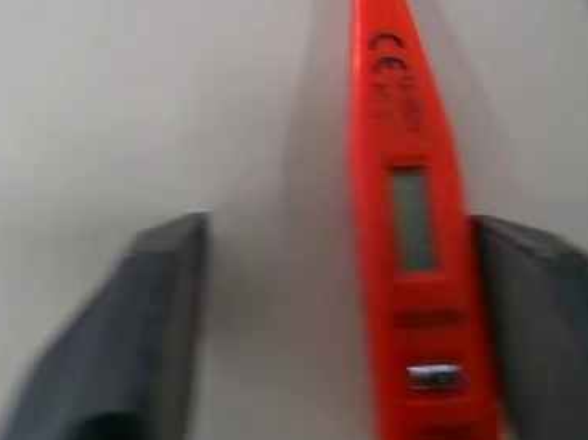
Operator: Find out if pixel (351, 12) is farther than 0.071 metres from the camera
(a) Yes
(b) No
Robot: a
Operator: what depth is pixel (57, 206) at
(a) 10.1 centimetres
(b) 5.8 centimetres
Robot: a
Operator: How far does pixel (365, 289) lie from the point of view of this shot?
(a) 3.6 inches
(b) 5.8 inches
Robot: a
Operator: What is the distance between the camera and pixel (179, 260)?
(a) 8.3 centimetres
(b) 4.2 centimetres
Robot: a
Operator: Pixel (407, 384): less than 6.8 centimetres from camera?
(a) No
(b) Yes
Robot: a
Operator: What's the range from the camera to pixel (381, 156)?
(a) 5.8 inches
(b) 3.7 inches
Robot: b
